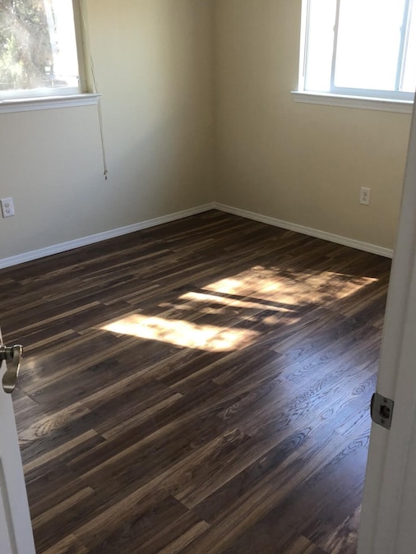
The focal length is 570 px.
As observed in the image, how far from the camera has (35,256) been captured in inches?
159

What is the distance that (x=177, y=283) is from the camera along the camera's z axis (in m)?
3.61

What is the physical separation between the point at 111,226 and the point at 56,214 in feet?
1.65

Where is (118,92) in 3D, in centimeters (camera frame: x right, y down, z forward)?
(-65, -134, 416)

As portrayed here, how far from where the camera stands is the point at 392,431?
0.87 metres

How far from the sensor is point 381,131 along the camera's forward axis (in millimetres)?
3746

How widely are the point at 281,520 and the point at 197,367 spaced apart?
3.19 feet

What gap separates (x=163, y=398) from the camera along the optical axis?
248 cm

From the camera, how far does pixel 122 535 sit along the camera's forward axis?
1810 mm

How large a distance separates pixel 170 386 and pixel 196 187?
108 inches

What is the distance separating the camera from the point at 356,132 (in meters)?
3.89

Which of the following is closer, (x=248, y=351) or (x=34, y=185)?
(x=248, y=351)

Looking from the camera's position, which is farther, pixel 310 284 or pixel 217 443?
pixel 310 284

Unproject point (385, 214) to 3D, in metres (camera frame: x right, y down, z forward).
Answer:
(1.23, -0.43, 3.92)

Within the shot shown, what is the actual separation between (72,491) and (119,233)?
2755mm

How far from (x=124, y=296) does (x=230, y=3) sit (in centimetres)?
252

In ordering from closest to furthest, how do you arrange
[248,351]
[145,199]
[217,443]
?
[217,443] → [248,351] → [145,199]

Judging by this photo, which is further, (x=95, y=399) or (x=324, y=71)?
(x=324, y=71)

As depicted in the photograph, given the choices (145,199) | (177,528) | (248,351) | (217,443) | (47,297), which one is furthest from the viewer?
(145,199)

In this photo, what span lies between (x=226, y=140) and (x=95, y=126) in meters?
1.22

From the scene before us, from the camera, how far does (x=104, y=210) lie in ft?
14.3

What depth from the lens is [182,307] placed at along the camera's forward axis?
329 cm

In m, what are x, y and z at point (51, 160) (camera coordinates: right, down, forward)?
(-1.07, -0.80, 3.92)
